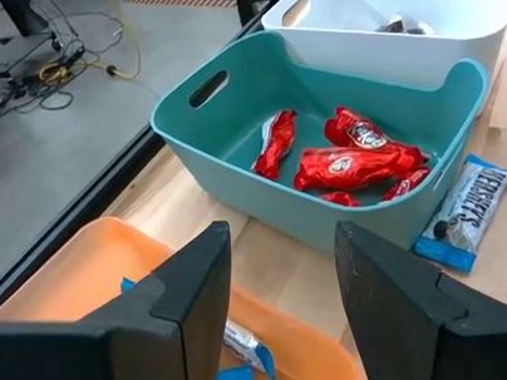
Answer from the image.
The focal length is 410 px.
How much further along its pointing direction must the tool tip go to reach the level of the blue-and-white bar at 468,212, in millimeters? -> 130
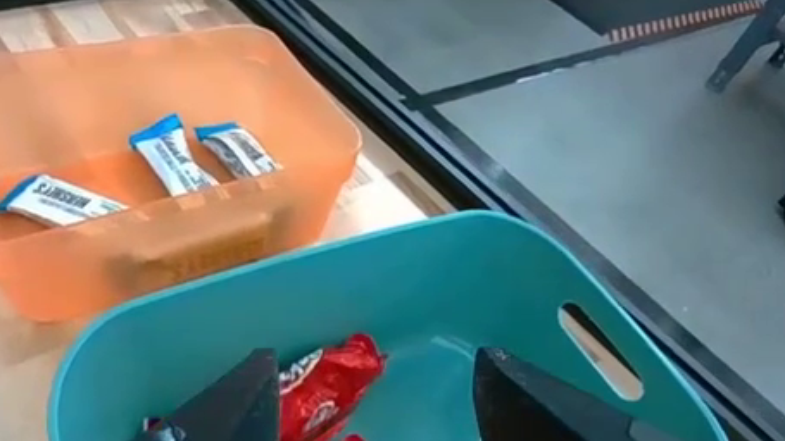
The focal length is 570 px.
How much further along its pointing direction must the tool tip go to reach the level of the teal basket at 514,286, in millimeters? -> 147
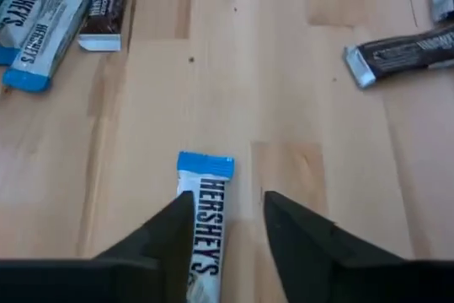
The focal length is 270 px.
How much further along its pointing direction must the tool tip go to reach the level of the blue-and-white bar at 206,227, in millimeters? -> 29
